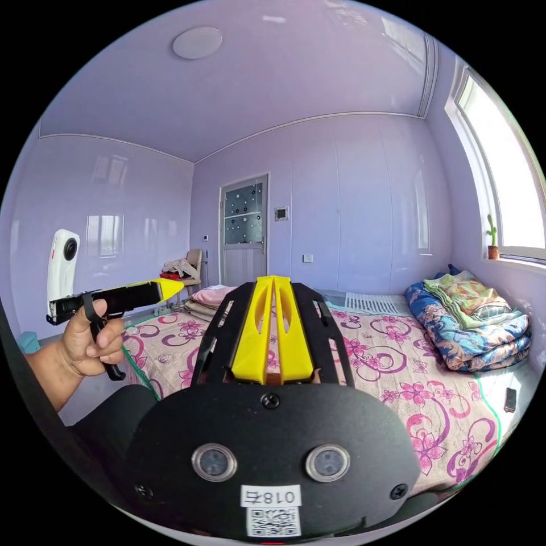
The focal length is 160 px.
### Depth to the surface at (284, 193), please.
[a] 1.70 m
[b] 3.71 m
a

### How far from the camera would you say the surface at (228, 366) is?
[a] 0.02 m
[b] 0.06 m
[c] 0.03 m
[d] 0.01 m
b

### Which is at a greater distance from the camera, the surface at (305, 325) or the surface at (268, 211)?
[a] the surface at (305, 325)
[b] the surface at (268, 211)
b

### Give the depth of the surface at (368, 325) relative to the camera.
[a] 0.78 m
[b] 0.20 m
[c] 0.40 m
a

